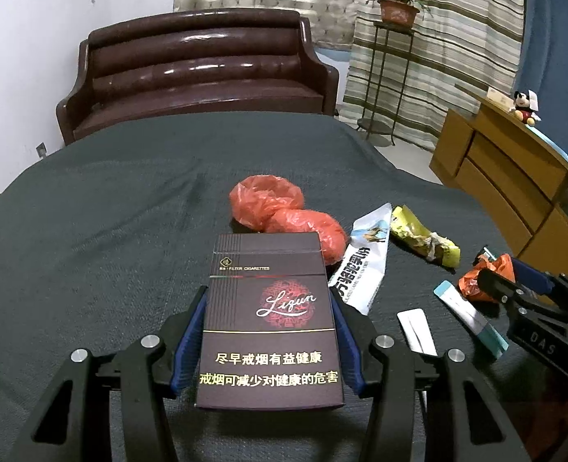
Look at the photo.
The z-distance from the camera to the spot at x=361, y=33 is 1519 mm.
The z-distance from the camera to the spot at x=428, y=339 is 143 mm.
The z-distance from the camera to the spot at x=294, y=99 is 1459 mm.
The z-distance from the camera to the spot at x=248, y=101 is 1387 mm.
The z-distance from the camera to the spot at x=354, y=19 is 1477 mm.
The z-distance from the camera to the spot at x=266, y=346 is 84 mm.
